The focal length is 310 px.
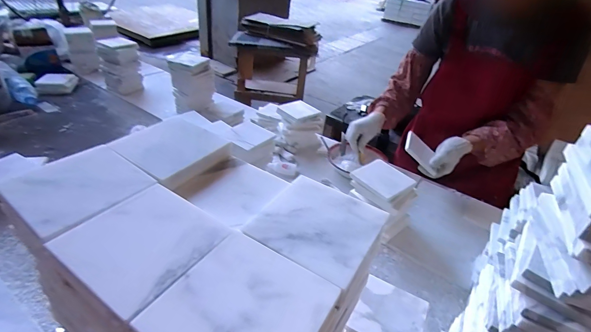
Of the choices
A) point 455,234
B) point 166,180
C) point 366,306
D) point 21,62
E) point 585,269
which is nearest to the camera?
point 585,269

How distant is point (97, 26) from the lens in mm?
1447

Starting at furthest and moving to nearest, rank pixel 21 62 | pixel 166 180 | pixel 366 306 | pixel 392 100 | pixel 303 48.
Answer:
pixel 303 48
pixel 21 62
pixel 392 100
pixel 366 306
pixel 166 180

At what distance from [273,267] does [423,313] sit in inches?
13.14

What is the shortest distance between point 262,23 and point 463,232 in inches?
88.48

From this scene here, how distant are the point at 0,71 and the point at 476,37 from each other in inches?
59.80

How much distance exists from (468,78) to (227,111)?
29.36 inches

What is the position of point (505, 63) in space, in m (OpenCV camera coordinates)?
(0.571, -0.278, 0.857)

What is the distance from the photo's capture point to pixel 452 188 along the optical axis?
94.4 centimetres

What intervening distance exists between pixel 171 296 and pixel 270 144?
57.1cm

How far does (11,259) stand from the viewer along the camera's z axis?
62.3 centimetres

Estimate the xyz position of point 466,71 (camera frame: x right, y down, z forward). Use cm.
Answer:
(49.1, -27.1, 90.3)

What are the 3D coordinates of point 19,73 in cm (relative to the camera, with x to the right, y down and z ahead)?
(-105.2, -35.2, 118.8)

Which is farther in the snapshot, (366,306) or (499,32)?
(499,32)

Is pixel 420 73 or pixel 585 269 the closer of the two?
pixel 585 269

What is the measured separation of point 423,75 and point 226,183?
0.911 meters

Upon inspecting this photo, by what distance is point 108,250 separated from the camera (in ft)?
0.777

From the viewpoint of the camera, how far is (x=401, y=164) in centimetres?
114.0

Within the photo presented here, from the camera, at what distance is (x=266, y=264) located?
0.240 m

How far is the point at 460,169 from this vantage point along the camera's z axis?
3.083 feet

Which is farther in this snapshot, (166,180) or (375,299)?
(375,299)

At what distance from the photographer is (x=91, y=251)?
23.6 centimetres

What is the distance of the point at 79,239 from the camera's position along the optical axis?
0.801 feet
